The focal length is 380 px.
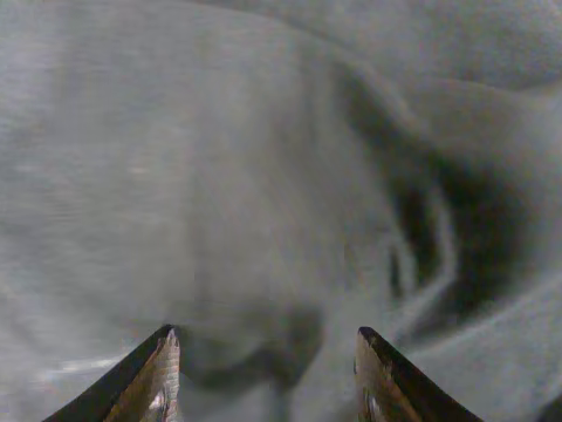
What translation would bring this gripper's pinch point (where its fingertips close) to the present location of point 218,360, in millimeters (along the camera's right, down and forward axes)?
(-19, 20, 42)

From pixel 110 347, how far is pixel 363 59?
0.429ft

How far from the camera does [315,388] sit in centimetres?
14.9

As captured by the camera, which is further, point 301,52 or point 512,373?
point 512,373

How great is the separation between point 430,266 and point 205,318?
89mm

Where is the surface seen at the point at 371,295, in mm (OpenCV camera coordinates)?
(35, 33, 148)

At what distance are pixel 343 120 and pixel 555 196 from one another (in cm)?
10.1

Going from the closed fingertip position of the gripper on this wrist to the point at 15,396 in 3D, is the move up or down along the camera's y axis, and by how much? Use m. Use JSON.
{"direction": "down", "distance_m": 0.028}

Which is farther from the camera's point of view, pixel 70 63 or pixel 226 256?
pixel 226 256

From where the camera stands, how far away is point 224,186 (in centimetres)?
12.7

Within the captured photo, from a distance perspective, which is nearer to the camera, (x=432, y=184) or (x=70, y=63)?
(x=70, y=63)

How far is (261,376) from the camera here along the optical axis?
0.469ft

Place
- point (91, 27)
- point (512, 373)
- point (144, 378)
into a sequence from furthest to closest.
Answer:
point (512, 373) → point (91, 27) → point (144, 378)

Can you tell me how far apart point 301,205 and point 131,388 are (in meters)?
0.08

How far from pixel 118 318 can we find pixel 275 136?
81 millimetres

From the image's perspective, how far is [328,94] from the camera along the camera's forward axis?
0.425 feet

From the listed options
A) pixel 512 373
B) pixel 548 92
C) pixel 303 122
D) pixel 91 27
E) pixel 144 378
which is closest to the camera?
pixel 144 378

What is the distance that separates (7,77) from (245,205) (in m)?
0.08

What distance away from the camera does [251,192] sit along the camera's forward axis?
0.13 metres

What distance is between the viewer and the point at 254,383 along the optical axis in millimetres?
143

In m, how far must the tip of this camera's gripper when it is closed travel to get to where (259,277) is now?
0.04

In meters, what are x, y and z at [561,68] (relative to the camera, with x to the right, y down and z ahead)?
(0.110, -0.056, 0.150)

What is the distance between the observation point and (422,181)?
14.5cm

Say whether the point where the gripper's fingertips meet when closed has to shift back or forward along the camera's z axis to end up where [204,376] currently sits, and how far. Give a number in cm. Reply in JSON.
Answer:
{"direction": "forward", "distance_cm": 4.2}

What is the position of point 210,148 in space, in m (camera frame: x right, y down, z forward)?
(-0.023, -0.020, 0.123)

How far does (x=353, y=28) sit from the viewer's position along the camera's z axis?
0.13 metres

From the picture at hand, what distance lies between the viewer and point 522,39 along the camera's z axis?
0.472 feet
